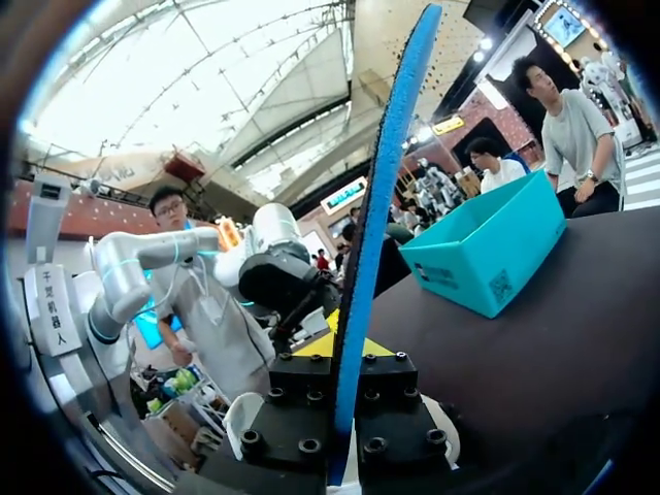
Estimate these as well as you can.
**Question:** Tell me if the surface at (308, 217) is nearer to the camera than 20 m. Return a boolean.
**Answer:** True

**Question:** Which one is more distant from the lens: the surface at (344, 72) or the surface at (311, 199)?
**Answer:** The surface at (311, 199).

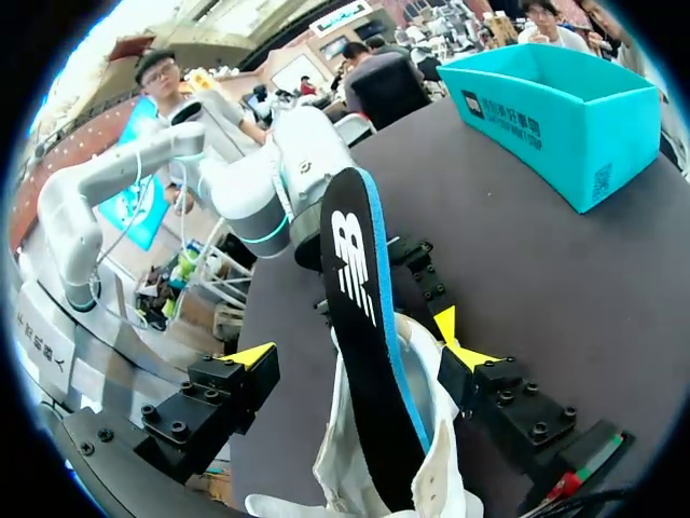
**Question:** Tell me if the surface at (497, 321) is nearer to the camera than 0.13 m. Return a boolean.
**Answer:** False

**Question:** Which one is more distant from the lens: the surface at (225, 195) or the surface at (401, 94)?
**Answer:** The surface at (401, 94).

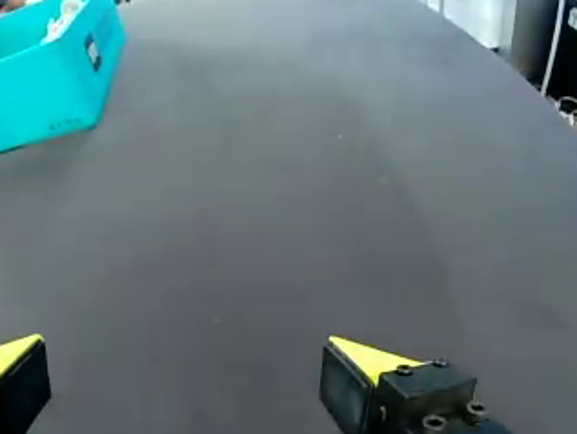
**Question:** Tell me if the surface at (197, 48) is nearer to the camera than 0.39 m. Return a boolean.
**Answer:** False

**Question:** Which one is more distant from the lens: the surface at (319, 13) or the surface at (215, 329)?
**Answer:** The surface at (319, 13).

